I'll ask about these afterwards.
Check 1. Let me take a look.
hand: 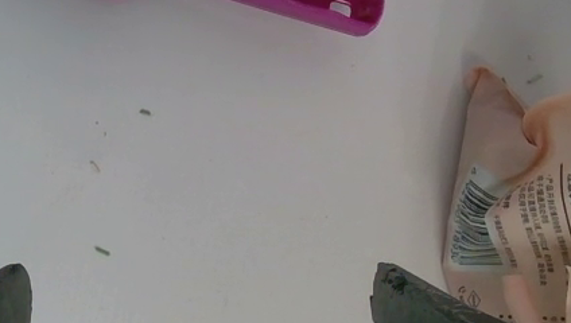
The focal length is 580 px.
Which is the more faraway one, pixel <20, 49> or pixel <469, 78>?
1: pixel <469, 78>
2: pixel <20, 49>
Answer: 1: pixel <469, 78>
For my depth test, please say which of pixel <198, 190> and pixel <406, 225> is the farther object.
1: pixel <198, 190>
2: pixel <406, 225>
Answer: 2: pixel <406, 225>
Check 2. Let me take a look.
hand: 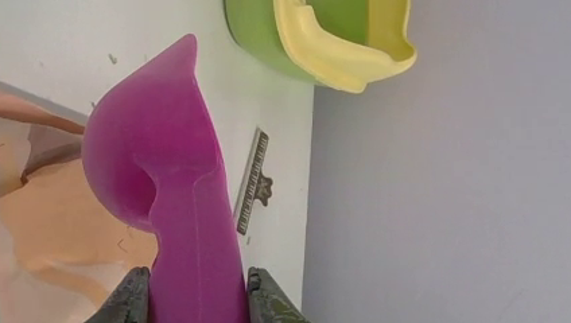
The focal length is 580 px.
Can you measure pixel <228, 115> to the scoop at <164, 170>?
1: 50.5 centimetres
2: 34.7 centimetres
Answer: 1: 50.5 centimetres
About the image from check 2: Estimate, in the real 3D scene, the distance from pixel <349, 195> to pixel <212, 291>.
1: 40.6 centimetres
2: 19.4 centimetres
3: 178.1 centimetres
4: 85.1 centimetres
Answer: 4: 85.1 centimetres
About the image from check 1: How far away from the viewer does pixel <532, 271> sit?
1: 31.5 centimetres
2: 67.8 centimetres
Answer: 1: 31.5 centimetres
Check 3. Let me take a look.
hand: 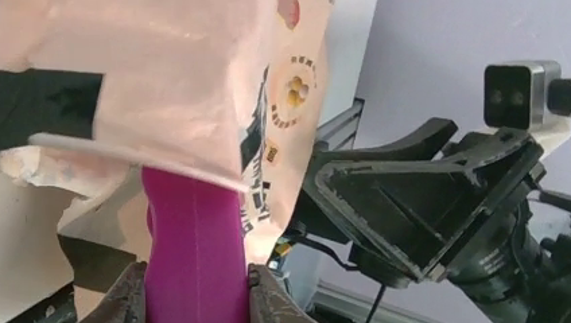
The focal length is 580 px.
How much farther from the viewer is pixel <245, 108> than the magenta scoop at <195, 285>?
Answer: 2.9 centimetres
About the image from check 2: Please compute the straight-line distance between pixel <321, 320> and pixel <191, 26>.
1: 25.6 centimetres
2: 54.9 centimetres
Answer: 2: 54.9 centimetres
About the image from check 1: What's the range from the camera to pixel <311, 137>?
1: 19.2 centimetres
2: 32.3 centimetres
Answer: 2: 32.3 centimetres
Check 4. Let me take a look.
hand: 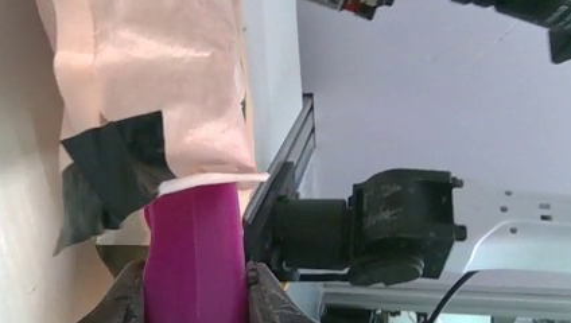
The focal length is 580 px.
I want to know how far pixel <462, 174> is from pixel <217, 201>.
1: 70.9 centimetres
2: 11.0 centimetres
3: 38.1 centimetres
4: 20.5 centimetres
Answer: 1: 70.9 centimetres
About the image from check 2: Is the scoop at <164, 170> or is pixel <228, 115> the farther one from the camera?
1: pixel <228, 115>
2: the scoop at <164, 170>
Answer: 1: pixel <228, 115>
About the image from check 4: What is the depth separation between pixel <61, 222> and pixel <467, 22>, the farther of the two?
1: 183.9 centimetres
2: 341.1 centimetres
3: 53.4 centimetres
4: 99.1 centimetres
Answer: 3: 53.4 centimetres
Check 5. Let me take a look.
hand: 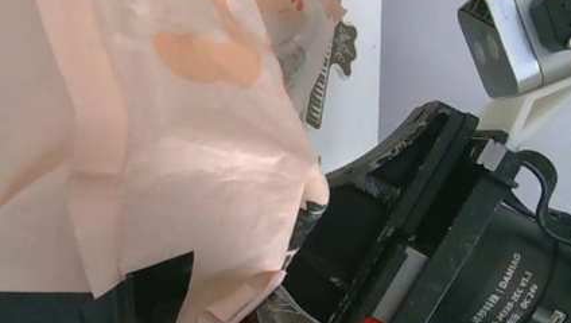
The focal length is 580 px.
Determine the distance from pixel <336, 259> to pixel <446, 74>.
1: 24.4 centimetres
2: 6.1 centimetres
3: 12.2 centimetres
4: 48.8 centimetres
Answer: 4: 48.8 centimetres
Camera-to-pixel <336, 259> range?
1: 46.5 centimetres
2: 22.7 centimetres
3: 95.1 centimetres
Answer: 2: 22.7 centimetres
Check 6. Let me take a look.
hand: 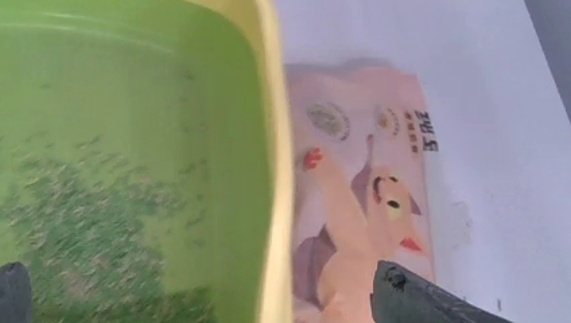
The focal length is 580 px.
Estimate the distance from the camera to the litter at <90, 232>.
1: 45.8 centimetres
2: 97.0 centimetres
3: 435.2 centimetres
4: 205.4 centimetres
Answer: 1: 45.8 centimetres
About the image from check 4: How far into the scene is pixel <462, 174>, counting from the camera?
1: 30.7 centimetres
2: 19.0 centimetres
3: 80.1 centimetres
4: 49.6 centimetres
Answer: 3: 80.1 centimetres
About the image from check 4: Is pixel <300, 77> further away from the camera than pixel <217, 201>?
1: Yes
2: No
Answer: 1: Yes
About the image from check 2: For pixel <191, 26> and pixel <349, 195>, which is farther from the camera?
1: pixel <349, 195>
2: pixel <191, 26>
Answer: 1: pixel <349, 195>
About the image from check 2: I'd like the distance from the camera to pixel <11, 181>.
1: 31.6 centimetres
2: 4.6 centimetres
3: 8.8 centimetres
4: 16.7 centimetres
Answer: 1: 31.6 centimetres
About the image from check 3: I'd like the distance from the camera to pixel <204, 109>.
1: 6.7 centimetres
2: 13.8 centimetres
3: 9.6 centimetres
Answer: 2: 13.8 centimetres
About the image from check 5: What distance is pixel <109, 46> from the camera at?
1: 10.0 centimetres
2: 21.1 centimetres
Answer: 1: 10.0 centimetres
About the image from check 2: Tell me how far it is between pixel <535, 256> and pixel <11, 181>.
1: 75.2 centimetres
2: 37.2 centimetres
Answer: 1: 75.2 centimetres
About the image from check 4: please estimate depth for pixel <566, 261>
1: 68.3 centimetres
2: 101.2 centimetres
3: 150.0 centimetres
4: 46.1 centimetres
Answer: 4: 46.1 centimetres
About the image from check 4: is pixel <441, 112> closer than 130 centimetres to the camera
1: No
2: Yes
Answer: 2: Yes
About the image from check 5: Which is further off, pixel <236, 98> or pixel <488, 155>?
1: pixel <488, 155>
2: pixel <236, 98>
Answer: 1: pixel <488, 155>
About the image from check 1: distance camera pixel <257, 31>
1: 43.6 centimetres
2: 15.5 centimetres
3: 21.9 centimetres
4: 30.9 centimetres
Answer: 4: 30.9 centimetres
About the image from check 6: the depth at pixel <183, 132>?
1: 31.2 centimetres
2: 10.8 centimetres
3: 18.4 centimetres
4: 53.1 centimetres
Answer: 4: 53.1 centimetres
